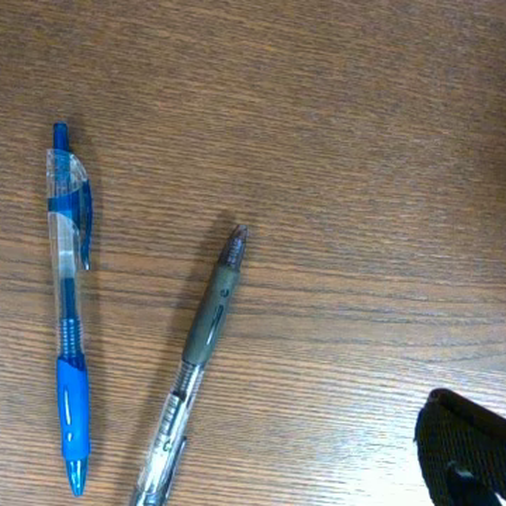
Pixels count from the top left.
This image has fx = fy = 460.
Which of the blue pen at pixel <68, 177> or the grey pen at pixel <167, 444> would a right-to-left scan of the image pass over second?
the blue pen
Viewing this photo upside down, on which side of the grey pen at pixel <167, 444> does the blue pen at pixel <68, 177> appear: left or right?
right
